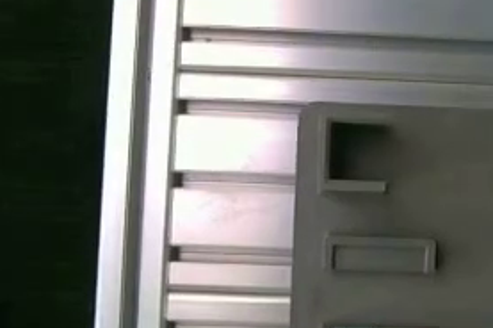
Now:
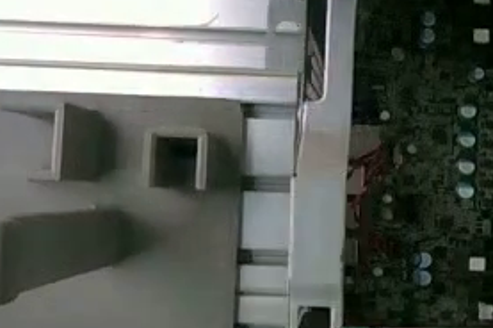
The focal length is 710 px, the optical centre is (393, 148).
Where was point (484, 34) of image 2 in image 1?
out of view
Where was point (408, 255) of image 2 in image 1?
out of view
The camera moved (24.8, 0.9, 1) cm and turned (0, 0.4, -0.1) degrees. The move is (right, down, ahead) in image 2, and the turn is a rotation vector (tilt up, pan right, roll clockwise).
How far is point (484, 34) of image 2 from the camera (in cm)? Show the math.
Match in image 1: out of view, so can't triangulate
Estimated depth ≈ 35.5 cm
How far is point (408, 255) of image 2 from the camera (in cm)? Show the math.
Match in image 1: out of view, so can't triangulate
Estimated depth ≈ 36.4 cm
